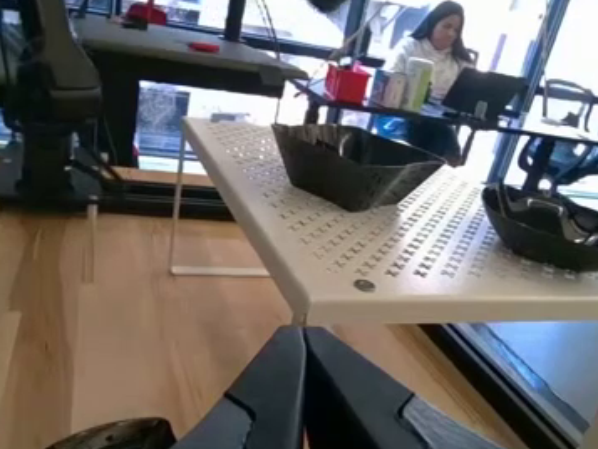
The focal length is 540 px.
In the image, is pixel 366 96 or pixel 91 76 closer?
pixel 91 76

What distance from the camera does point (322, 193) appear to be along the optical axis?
1.109 feet

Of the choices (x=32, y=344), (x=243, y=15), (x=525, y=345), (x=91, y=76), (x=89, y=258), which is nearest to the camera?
(x=32, y=344)

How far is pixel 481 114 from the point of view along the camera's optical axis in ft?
9.13

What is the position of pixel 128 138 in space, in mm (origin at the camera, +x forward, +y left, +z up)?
(1081, 344, 173)

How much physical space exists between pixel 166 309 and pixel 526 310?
1.030 ft

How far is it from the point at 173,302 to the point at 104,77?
0.68 metres

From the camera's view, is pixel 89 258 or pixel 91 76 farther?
pixel 91 76

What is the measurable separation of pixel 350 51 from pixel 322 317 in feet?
11.06

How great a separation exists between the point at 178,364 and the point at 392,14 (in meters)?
3.37

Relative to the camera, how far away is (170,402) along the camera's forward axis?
365 mm

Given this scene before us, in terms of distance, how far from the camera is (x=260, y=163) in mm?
390

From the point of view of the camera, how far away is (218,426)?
6.4 centimetres

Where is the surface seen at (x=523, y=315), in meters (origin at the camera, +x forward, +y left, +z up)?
(0.258, -0.103, -0.043)

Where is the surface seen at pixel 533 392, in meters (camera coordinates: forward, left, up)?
(0.445, -0.187, -0.136)

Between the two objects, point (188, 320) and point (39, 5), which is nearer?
point (188, 320)

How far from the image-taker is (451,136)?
2.82 meters

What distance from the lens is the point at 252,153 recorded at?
1.350 ft

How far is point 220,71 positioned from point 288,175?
0.79m

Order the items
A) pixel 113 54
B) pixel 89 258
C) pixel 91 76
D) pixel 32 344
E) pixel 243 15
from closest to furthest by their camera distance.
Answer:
pixel 32 344 < pixel 89 258 < pixel 91 76 < pixel 113 54 < pixel 243 15

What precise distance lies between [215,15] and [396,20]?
1.09m

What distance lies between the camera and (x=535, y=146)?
10.838 ft

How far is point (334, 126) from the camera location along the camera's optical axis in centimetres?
40.6
